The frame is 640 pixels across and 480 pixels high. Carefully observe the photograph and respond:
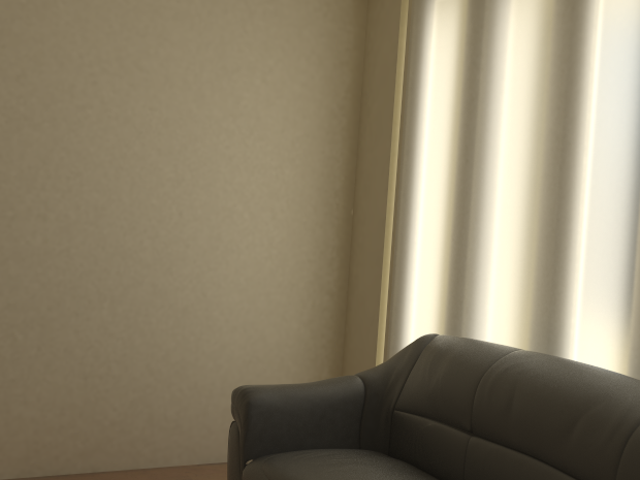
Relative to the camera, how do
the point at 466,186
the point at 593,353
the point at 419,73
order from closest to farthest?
the point at 593,353 → the point at 466,186 → the point at 419,73

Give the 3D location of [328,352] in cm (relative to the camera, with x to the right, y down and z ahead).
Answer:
(5, 61, 501)

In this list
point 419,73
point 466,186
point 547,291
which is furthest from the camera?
point 419,73

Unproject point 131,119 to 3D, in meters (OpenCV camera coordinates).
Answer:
(-0.91, -0.59, 4.40)

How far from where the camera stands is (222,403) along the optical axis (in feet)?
15.6

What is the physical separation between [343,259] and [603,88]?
2.00m

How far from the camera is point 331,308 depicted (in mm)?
4994

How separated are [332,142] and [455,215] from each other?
104 cm

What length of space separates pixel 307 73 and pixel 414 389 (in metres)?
1.93

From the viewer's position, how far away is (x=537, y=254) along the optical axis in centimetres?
364

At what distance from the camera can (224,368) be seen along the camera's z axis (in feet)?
15.5

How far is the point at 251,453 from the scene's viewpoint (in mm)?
3578

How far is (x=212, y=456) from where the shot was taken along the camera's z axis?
4746 mm

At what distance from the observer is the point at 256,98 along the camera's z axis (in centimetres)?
469

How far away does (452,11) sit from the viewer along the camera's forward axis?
4.19 metres

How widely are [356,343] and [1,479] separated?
1877mm

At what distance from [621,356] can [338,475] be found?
3.51 ft

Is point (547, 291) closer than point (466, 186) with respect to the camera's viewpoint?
Yes

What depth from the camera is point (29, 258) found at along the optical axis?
4238 mm

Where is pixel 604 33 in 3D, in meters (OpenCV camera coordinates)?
(1.04, -0.76, 3.34)

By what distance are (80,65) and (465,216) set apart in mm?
1923

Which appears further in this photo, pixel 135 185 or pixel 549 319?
pixel 135 185

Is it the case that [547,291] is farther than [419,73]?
No
